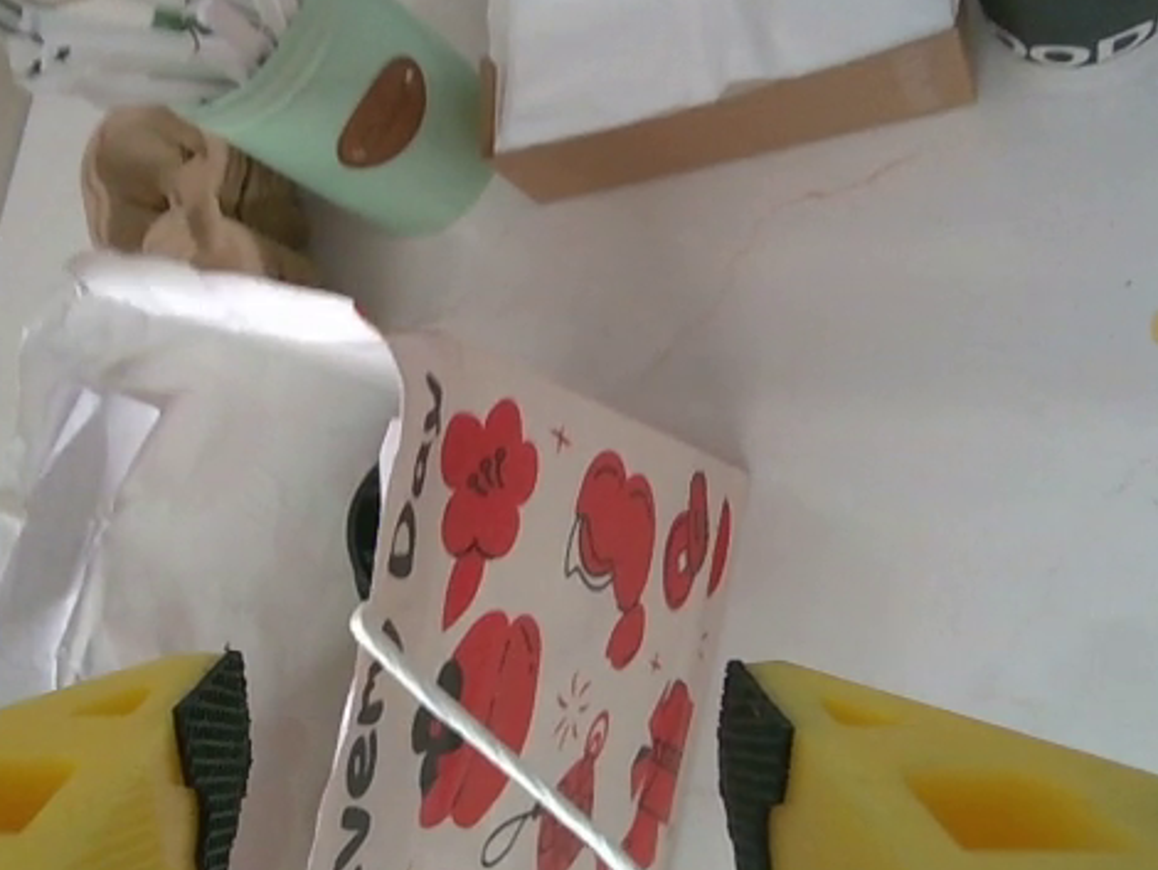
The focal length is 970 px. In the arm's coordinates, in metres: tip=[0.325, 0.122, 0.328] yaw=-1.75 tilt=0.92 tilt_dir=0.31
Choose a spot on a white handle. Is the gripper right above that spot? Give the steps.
White handle: at (373, 644)
Where the gripper would land: (932, 683)
Offset right in the picture ≈ -0.058 m
Offset up in the picture ≈ 0.008 m
Picture right, in the arm's axes = (cos(yaw), sin(yaw)) = (cos(-1.75), sin(-1.75)) = (-0.178, -0.984)
Picture up, in the arm's axes = (-sin(yaw), cos(yaw)) = (0.984, -0.178)
Move = offset right × picture right + offset up × picture up = -0.058 × (-0.178, -0.984) + 0.008 × (0.984, -0.178) = (0.018, 0.056) m
Goal = tip + move = (0.325, 0.122) + (0.018, 0.056) = (0.343, 0.178) m
Length of the move = √(0.018² + 0.056²) = 0.059 m
Lined up (within 0.02 m)? 0.059 ≥ 0.02, so no
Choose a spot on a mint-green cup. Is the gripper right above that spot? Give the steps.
Mint-green cup: at (363, 107)
Where the gripper would land: (932, 683)
Offset right in the picture ≈ -0.195 m
Offset up in the picture ≈ 0.248 m
Picture right, in the arm's axes = (cos(yaw), sin(yaw)) = (cos(-1.75), sin(-1.75)) = (-0.178, -0.984)
Picture up, in the arm's axes = (-sin(yaw), cos(yaw)) = (0.984, -0.178)
Move = offset right × picture right + offset up × picture up = -0.195 × (-0.178, -0.984) + 0.248 × (0.984, -0.178) = (0.279, 0.148) m
Goal = tip + move = (0.325, 0.122) + (0.279, 0.148) = (0.604, 0.270) m
Length of the move = √(0.279² + 0.148²) = 0.316 m
Lined up (within 0.02 m)? 0.316 ≥ 0.02, so no
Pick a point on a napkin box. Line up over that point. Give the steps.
Napkin box: at (922, 77)
Where the gripper would land: (932, 683)
Offset right in the picture ≈ 0.029 m
Offset up in the picture ≈ 0.227 m
Picture right, in the arm's axes = (cos(yaw), sin(yaw)) = (cos(-1.75), sin(-1.75)) = (-0.178, -0.984)
Picture up, in the arm's axes = (-sin(yaw), cos(yaw)) = (0.984, -0.178)
Move = offset right × picture right + offset up × picture up = 0.029 × (-0.178, -0.984) + 0.227 × (0.984, -0.178) = (0.218, -0.069) m
Goal = tip + move = (0.325, 0.122) + (0.218, -0.069) = (0.543, 0.053) m
Length of the move = √(0.218² + (-0.069)²) = 0.229 m
Lined up already (within 0.02 m)? 0.229 ≥ 0.02, so no
